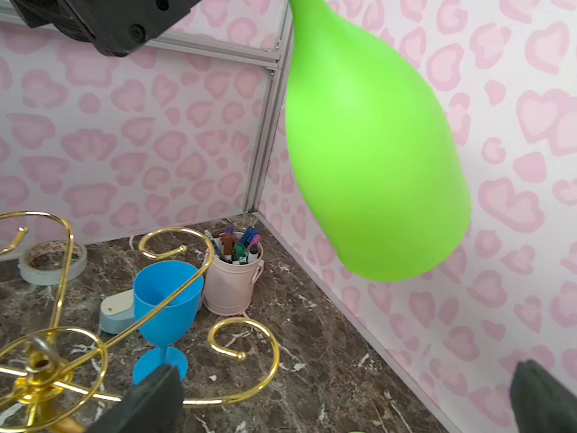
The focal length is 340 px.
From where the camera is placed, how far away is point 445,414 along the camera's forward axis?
607mm

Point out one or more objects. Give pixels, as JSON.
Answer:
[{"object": "held glass", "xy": [372, 155]}]

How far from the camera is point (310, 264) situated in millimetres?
866

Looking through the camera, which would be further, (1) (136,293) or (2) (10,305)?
(2) (10,305)

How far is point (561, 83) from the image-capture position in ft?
1.326

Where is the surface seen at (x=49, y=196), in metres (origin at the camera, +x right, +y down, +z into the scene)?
(-0.449, -0.041, 0.745)

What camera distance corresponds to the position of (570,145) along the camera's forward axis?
16.09 inches

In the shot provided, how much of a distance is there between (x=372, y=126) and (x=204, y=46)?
2.209 feet

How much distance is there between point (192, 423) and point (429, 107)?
1.758ft

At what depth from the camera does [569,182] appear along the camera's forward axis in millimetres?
416

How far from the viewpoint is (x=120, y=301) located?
0.615 meters

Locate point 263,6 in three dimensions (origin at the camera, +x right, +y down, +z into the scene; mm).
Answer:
(-51, -434, 743)

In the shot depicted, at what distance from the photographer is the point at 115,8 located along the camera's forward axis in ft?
0.527

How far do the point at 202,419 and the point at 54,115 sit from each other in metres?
0.542

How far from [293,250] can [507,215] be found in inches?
21.06

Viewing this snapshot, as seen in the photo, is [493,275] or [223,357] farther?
[223,357]

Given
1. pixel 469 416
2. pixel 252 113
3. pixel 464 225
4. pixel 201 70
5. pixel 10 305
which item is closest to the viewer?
pixel 464 225

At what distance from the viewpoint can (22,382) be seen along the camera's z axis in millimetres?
217
